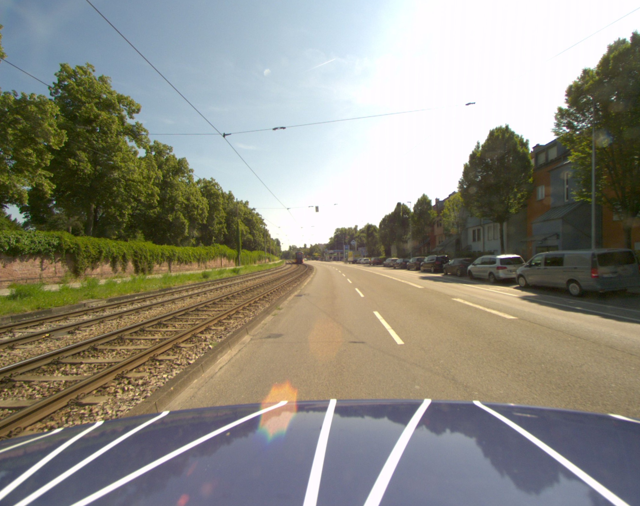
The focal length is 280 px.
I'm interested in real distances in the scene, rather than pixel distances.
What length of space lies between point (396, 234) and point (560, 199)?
110 feet

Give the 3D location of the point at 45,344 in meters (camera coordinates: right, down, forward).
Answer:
(-5.62, 1.88, 6.00)

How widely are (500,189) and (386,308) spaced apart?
19.4 m

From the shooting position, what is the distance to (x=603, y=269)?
988 cm

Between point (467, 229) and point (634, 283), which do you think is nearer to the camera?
point (634, 283)

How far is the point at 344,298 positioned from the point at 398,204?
43983 millimetres

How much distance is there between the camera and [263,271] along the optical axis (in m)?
34.7

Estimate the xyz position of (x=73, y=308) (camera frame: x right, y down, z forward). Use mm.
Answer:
(-7762, 1785, 9201)

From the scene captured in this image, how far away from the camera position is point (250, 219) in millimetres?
70229

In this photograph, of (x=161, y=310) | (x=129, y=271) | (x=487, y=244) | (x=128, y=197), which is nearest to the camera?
(x=161, y=310)

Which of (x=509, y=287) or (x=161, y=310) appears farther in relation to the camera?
(x=509, y=287)

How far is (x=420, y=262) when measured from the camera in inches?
1252

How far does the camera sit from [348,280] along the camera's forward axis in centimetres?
1926

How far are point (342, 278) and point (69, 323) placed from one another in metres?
15.6

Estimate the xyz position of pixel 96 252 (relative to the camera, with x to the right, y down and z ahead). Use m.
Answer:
(-14.66, 0.02, 19.14)

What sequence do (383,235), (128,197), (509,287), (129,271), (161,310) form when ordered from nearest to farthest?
1. (161,310)
2. (509,287)
3. (129,271)
4. (128,197)
5. (383,235)

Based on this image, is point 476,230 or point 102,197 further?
point 476,230

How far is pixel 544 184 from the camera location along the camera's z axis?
23.2 metres

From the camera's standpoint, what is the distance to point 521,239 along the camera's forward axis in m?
26.4

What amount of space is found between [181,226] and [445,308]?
31.9 metres

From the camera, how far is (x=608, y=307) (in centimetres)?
936

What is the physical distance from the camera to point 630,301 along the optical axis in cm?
969

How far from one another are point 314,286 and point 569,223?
1762cm
